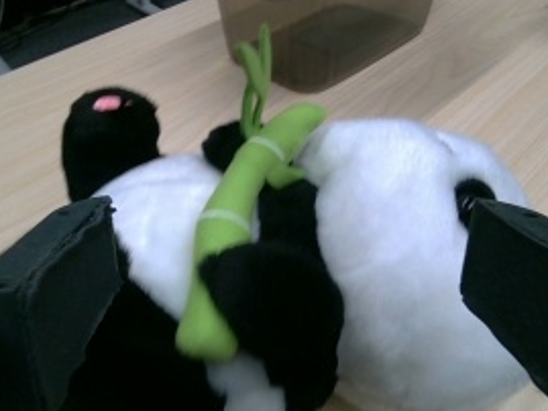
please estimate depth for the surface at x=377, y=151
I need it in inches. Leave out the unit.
6.5
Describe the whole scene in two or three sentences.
A black and white plush panda lies on a light wood-grain table, holding a green fabric bamboo stalk. Dark gripper fingers reach in from the left and right edges. Behind the panda is part of a translucent brownish container.
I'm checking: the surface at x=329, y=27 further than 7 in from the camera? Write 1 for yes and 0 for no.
1
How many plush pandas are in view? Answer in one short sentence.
There is one plush panda in view.
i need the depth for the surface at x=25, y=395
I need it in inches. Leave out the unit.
2.5
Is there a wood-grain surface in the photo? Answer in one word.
Yes
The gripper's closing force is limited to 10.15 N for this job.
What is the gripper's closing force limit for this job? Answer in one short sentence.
The closing force limit is 10.15 N.
